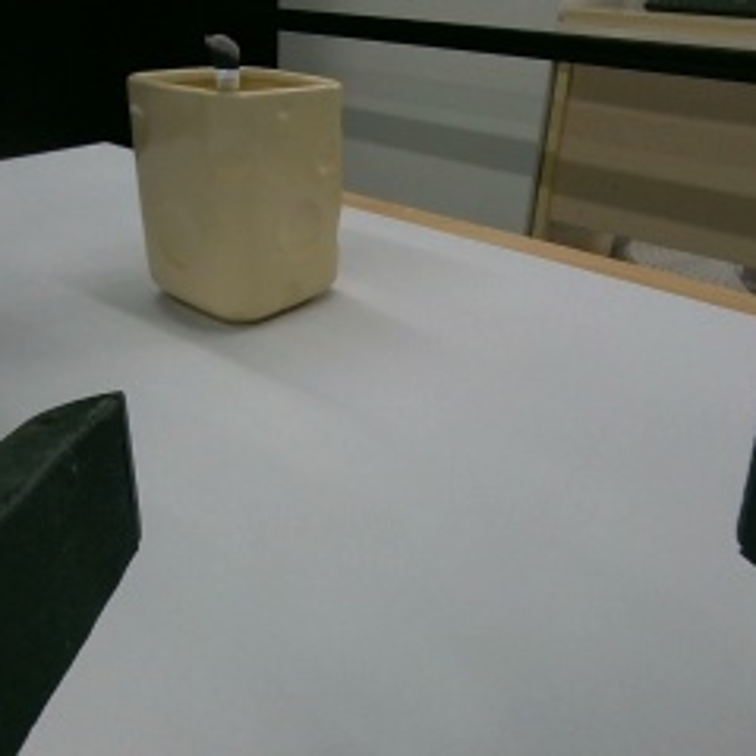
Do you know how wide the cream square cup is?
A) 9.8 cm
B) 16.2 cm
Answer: A
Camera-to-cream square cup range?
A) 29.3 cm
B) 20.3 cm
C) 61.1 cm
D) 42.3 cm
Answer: A
